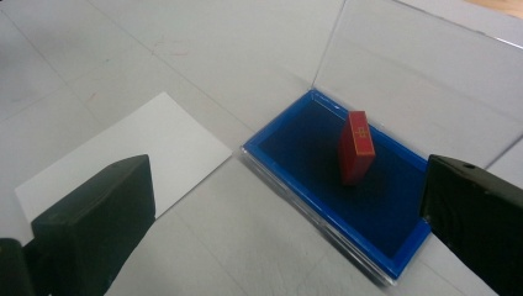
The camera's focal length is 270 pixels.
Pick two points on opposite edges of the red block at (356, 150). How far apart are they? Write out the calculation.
True size: about 4.7 cm
Endpoints: (356, 111), (356, 183)
Apparent size = 183 - 111 = 72 px
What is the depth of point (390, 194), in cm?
17.9
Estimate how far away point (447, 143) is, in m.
0.214
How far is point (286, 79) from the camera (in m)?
0.265
